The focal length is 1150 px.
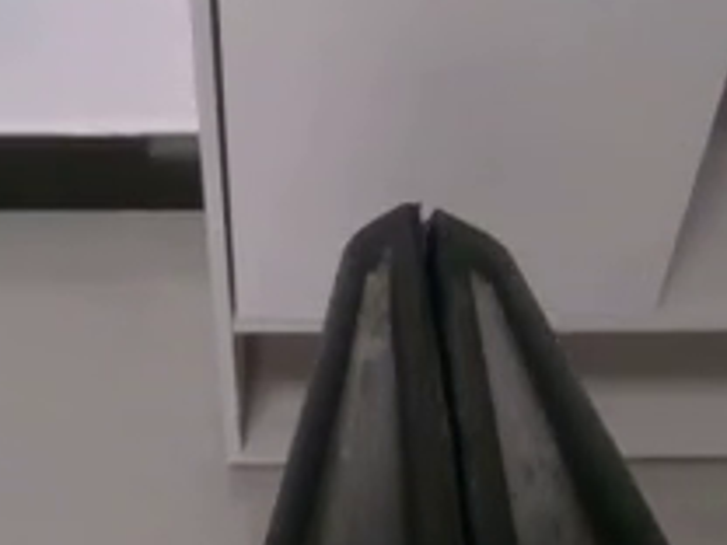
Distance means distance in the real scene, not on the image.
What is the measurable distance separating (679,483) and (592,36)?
0.353m

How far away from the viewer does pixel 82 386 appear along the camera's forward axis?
0.778m

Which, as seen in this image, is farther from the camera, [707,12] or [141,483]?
[141,483]

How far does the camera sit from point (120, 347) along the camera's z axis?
2.621 feet

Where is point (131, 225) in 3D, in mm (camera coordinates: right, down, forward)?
(-181, -36, 876)

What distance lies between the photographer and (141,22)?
0.806 meters

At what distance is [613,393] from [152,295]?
0.334m

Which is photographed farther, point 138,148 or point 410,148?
point 138,148

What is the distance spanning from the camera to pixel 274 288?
62.0 centimetres

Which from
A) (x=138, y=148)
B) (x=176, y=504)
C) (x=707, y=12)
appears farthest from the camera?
(x=138, y=148)

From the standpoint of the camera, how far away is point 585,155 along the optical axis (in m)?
0.575

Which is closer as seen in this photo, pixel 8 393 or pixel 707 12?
pixel 707 12

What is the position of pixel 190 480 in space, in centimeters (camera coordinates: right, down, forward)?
(-11.3, 13.4, 73.1)

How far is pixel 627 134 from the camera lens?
56.9 centimetres

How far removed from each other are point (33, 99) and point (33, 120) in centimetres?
1.8

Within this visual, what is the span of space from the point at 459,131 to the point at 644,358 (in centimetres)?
29.8

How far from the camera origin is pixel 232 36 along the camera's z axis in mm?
511

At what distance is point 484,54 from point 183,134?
375mm

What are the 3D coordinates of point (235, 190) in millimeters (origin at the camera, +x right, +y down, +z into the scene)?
(-65, -41, 570)

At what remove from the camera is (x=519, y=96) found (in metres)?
0.547

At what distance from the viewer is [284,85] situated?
1.744 ft

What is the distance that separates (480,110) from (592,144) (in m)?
0.062

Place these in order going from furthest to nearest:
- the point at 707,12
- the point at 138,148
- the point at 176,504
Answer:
the point at 138,148, the point at 176,504, the point at 707,12
